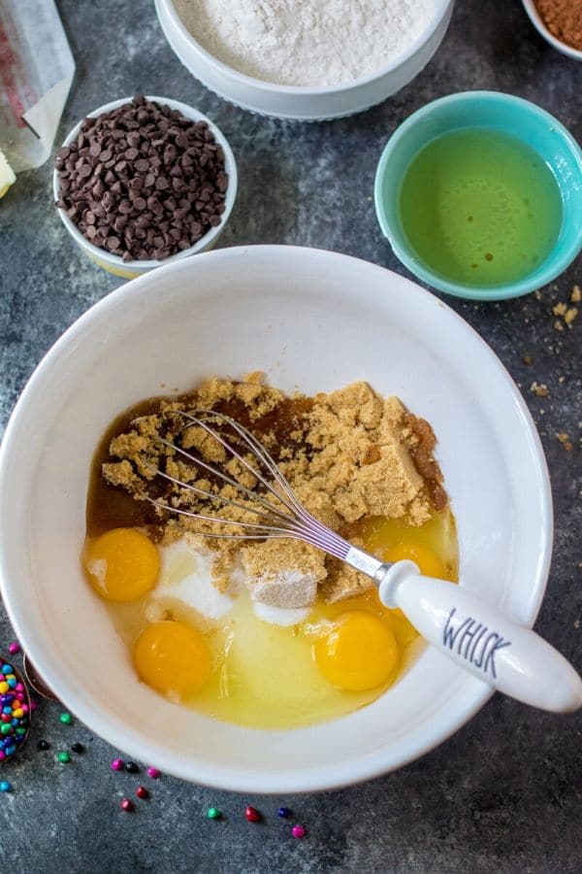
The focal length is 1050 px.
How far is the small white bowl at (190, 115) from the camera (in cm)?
56.8
